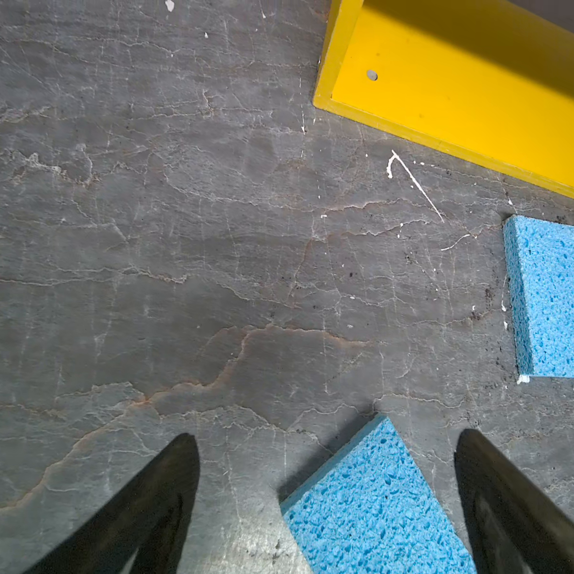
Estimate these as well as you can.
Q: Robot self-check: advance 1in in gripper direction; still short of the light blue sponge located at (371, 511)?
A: yes
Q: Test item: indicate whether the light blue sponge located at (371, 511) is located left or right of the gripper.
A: My answer: right.
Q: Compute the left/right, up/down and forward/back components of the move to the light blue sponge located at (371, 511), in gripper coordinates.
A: You'd move 1.0in right, 4.1in down and 1.7in forward.
